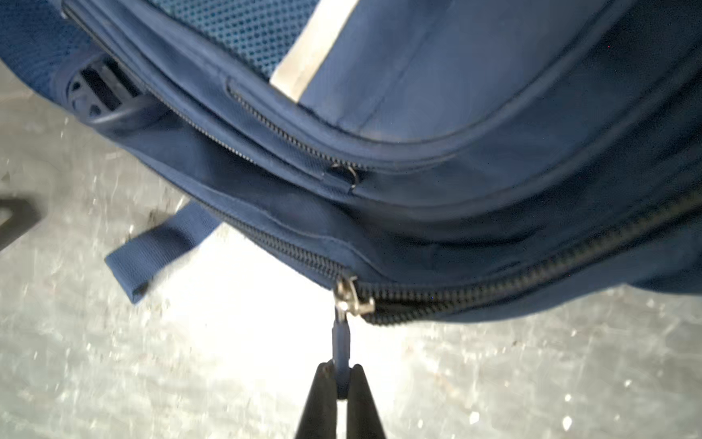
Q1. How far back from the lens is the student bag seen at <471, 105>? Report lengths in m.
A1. Approximately 0.088 m.

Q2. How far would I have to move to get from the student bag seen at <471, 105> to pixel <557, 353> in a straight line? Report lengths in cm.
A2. Roughly 14.8 cm.

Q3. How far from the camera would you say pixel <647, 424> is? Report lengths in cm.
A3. 15.6 cm.

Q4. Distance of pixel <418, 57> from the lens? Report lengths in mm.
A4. 84 mm from the camera.

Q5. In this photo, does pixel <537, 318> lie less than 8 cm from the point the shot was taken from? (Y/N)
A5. N.

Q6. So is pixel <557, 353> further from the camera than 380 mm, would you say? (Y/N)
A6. N.

